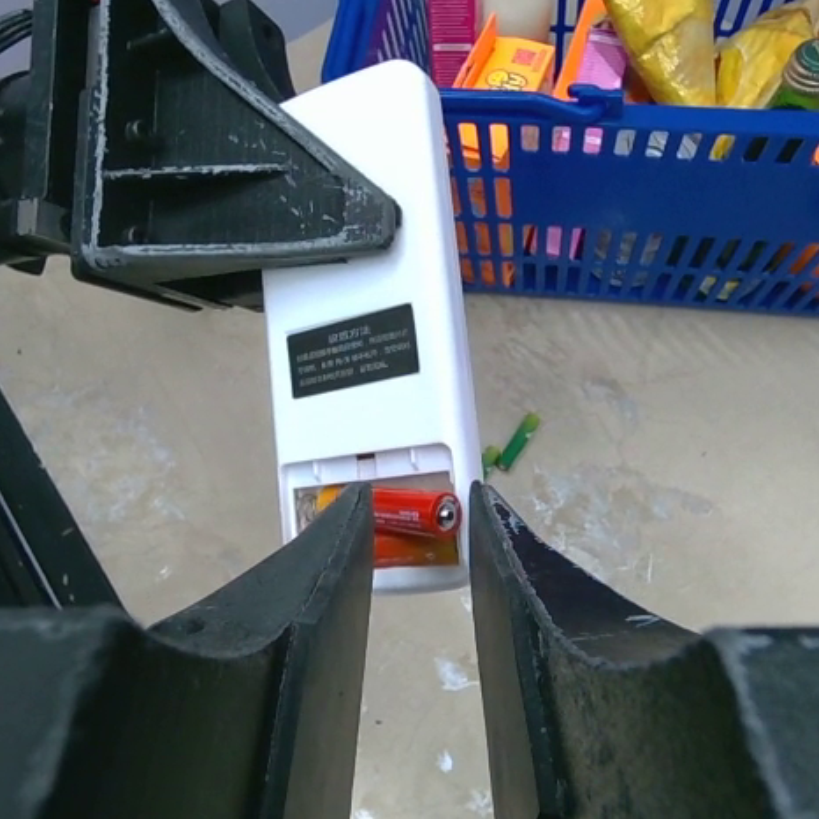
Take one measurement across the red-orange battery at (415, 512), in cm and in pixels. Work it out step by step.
Real size ~ 1.0 cm
Edges: (414, 535), (417, 491)
Size in the image = sqrt((417 - 414)**2 + (535 - 491)**2) = 44 px
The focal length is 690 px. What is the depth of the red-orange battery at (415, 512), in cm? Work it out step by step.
Depth = focal length * real size / size in the image = 690 * 1.0 / 44 = 15.7 cm
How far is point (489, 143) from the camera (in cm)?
36.5
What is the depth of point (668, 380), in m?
0.484
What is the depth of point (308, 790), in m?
0.072
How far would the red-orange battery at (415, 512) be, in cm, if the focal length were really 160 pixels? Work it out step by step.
Depth = focal length * real size / size in the image = 160 * 1.0 / 44 = 3.6 cm
